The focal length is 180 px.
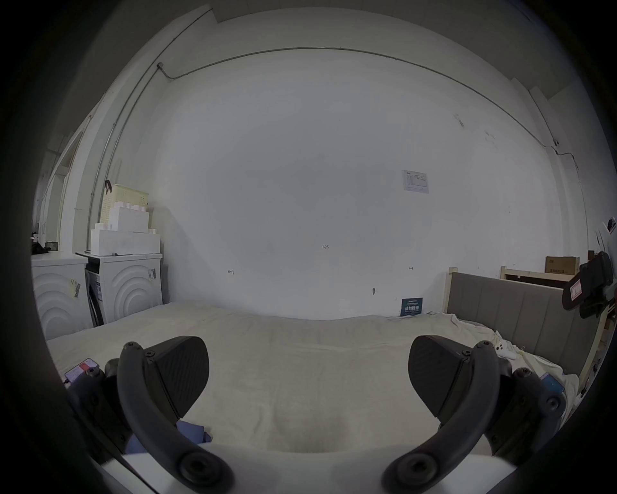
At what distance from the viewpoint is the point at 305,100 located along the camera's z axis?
1.166m

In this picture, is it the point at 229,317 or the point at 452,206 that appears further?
the point at 452,206

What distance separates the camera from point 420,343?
7.5 cm

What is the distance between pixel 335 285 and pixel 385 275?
0.351 meters

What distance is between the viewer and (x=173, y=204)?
1.216 metres

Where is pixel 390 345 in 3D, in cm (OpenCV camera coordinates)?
(37.2, 44.6, 69.9)

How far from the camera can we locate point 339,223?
3.801 feet

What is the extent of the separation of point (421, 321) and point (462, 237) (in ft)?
2.554

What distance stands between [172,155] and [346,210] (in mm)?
1609

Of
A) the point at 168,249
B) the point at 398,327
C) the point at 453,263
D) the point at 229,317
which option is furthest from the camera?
the point at 168,249

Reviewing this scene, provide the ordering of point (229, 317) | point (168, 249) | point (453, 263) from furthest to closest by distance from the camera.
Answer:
point (168, 249) > point (453, 263) > point (229, 317)

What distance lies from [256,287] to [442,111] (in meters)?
2.307

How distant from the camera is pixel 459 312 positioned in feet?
2.818

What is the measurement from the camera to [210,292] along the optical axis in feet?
3.894

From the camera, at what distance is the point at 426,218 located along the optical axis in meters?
1.138

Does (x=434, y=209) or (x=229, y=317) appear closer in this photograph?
(x=229, y=317)

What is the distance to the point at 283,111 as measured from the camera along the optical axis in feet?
3.841

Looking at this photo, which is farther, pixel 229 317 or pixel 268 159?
pixel 268 159

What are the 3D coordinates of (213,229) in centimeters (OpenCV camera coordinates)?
(-69.0, -13.2, 119.4)

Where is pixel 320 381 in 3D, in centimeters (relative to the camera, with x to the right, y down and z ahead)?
(3.7, 43.6, 49.1)

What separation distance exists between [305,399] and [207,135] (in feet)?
5.935

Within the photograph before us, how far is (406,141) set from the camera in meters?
1.146

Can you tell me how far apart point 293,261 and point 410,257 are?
0.806 meters
